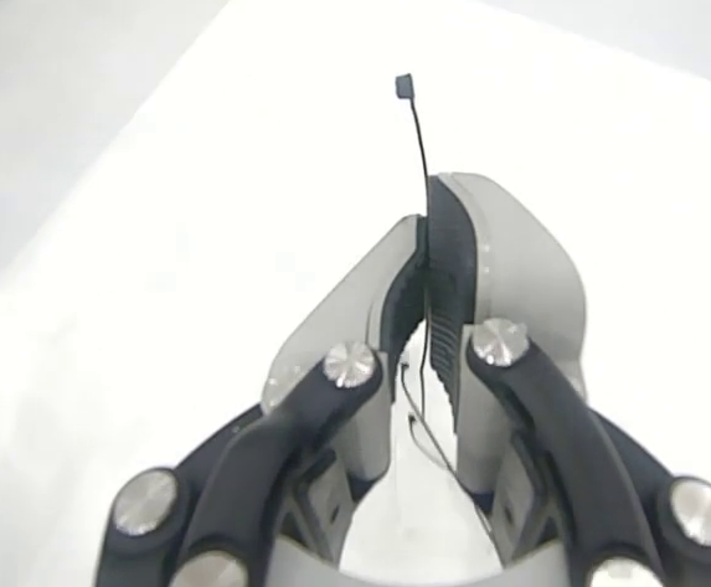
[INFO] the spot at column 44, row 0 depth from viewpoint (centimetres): 198.9
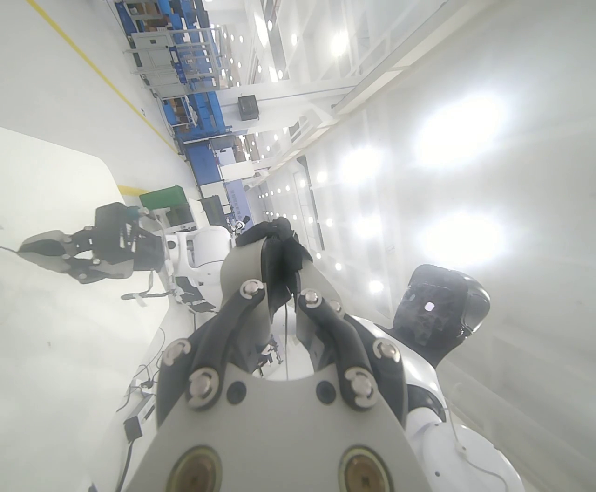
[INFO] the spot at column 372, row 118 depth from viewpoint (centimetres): 622.5
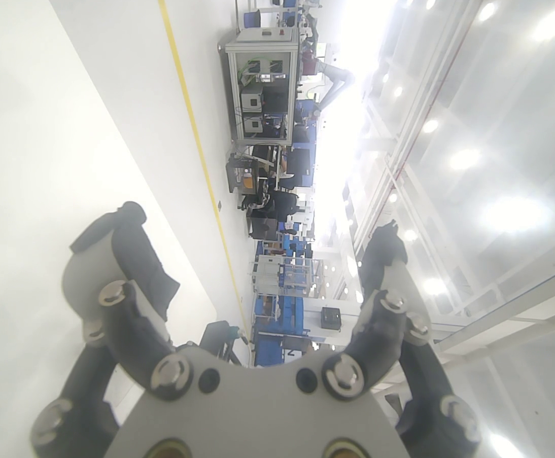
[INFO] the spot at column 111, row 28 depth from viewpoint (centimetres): 103.2
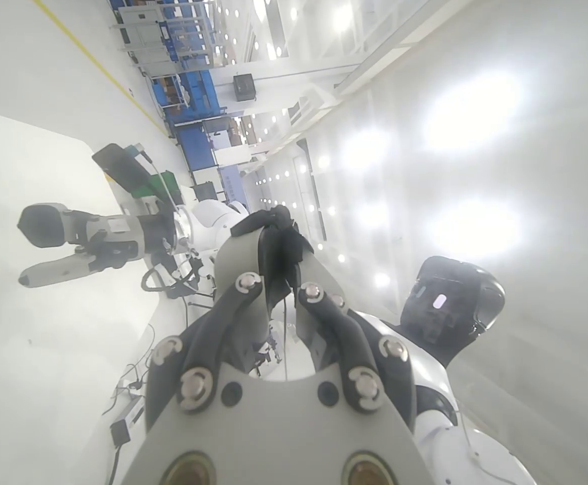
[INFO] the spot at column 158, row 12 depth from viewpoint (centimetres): 382.2
